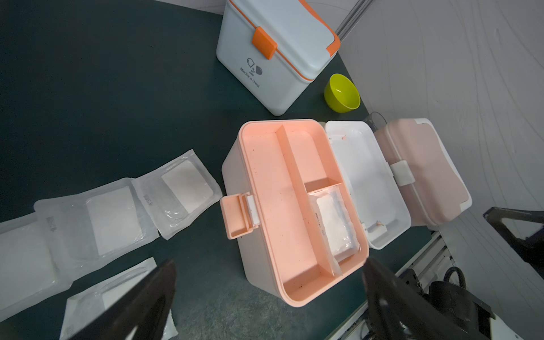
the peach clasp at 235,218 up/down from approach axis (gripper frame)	down: 66mm
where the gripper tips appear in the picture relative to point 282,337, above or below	above
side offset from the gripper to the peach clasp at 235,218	left: 40mm
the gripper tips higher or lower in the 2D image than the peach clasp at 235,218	lower
